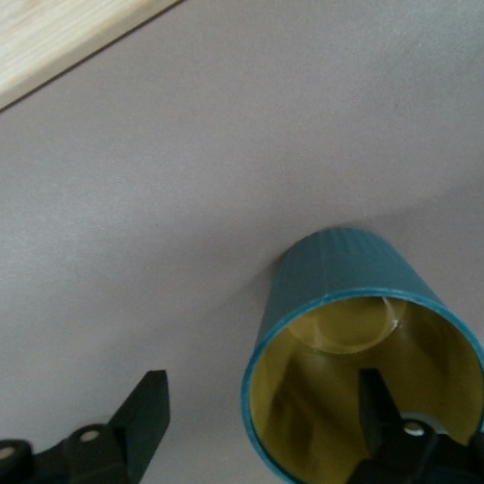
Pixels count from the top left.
How far forward must the end effector still travel before its fingertips draw even with the wooden cutting board seen at <20, 33>? Roughly is fine. Spell it out.
=> four centimetres
Calculate the tool-frame translation, excluding approach, that aligns the gripper with the wooden cutting board seen at <20, 33>. Roughly is fine. Spell it out.
=> left eleven centimetres; up fifteen centimetres
